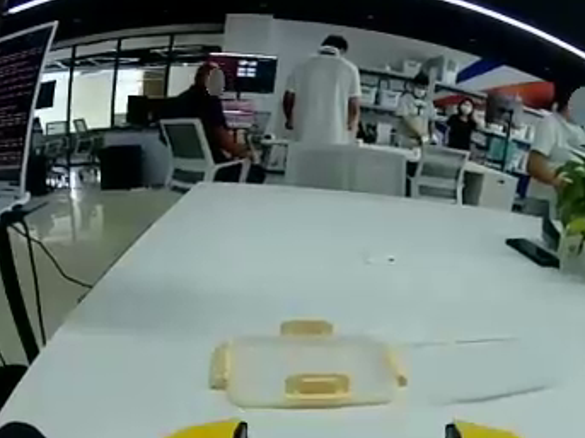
Which one is deeper in the image, pixel x=500, y=140 or the white table at pixel x=372, y=280? Answer in JSON. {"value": "pixel x=500, y=140"}
I'd like to know the distance between the white table at pixel x=372, y=280 and the dark phone at pixel x=534, y=251. In millimetres, please. Roughly is fine. Answer in JSON. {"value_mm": 528}
What distance separates pixel x=500, y=140 from pixel x=106, y=205 (millimetres)? Roughly is fine. Answer in JSON. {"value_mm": 4906}
I want to know how far the dark phone at pixel x=534, y=251 is from the camera. In millimetres, please. Roughly is fine. Answer in JSON. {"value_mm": 782}
From where this photo was taken, how far away is pixel x=260, y=367 (millimetres)? Roughly is fine. Answer in JSON. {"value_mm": 358}
Nearer to camera: pixel x=106, y=205, or pixel x=326, y=116? Answer in JSON. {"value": "pixel x=326, y=116"}
Along the viewing direction, how far away is pixel x=498, y=196 (millimetres)? Roughly is fine. Answer in JSON. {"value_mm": 3187}
